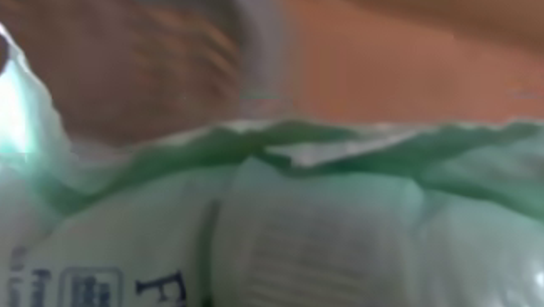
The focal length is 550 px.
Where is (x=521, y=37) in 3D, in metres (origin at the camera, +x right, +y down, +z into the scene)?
(0.274, -0.128, 0.573)

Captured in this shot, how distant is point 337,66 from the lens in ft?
1.87

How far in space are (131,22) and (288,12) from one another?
300mm

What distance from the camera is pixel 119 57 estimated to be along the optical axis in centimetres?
36.4

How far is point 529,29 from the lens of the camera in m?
0.57

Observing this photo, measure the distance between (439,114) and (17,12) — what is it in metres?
0.38

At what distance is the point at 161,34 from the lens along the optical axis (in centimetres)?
32.7

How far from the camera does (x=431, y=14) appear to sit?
59.1 centimetres

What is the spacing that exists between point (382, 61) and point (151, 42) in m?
0.30

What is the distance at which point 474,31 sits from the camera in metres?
0.58

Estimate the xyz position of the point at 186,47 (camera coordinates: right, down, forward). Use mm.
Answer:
(-48, -60, 329)

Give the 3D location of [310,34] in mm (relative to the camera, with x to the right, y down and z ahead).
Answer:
(43, -126, 588)

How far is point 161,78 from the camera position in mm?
367

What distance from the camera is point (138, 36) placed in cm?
33.7

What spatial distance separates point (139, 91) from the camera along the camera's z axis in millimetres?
392
